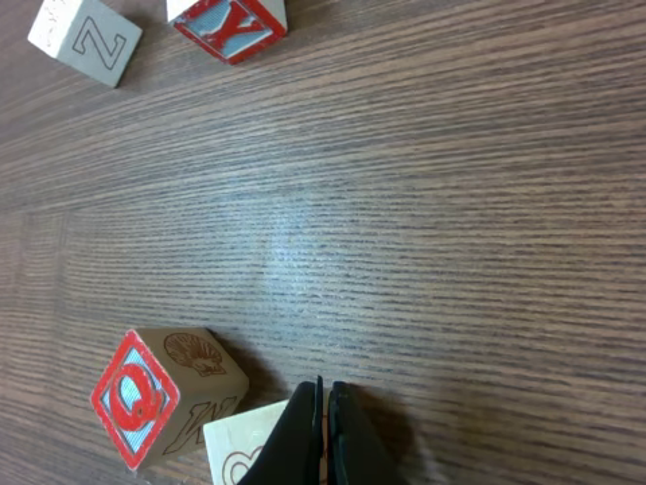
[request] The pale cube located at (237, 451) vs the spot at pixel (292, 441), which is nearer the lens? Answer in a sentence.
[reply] Looking at the pale cube located at (237, 451) and the spot at pixel (292, 441), the camera sits closer to the spot at pixel (292, 441).
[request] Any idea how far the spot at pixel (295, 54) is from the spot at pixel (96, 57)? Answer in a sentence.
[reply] The spot at pixel (295, 54) and the spot at pixel (96, 57) sit about 10.0cm from each other.
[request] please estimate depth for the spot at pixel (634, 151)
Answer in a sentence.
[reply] From the look of it, the spot at pixel (634, 151) is 10.0cm from the camera.
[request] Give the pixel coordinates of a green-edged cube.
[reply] I don't see the green-edged cube anywhere in the frame.
